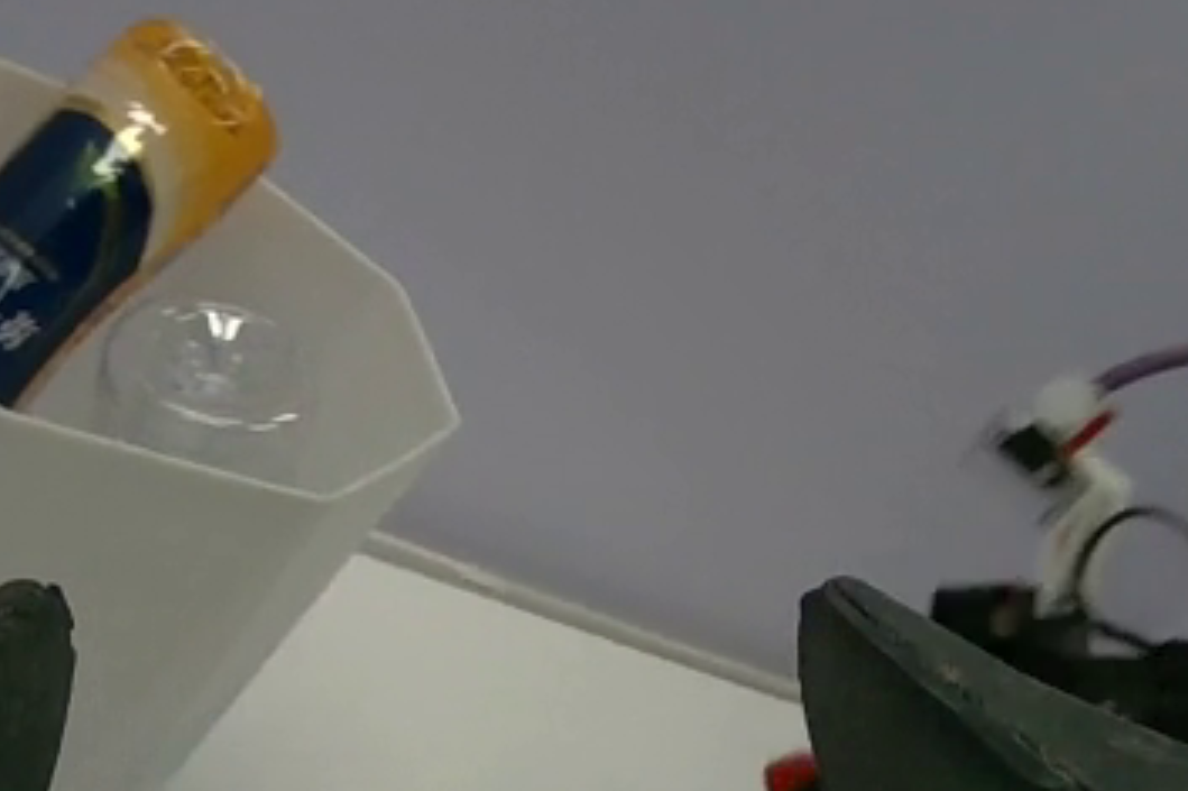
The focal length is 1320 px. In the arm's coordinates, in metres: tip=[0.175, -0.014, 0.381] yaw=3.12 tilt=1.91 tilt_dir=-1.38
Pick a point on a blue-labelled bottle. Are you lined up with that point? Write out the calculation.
Blue-labelled bottle: pixel (153, 143)
Where the gripper would land, going straight down: below the picture
Offset right in the picture ≈ -0.077 m
Offset up in the picture ≈ 0.289 m
Picture right, in the arm's axes = (cos(yaw), sin(yaw)) = (cos(3.12), sin(3.12)) = (-1.000, 0.022)
Picture up, in the arm's axes = (-sin(yaw), cos(yaw)) = (-0.022, -1.000)
Move = offset right × picture right + offset up × picture up = -0.077 × (-1.000, 0.022) + 0.289 × (-0.022, -1.000) = (0.071, -0.291) m
Target = tip + move = (0.175, -0.014) + (0.071, -0.291) = (0.246, -0.305) m
Length of the move = √(0.071² + (-0.291)²) = 0.300 m
Lined up (within 0.02 m)? 0.300 ≥ 0.02, so no
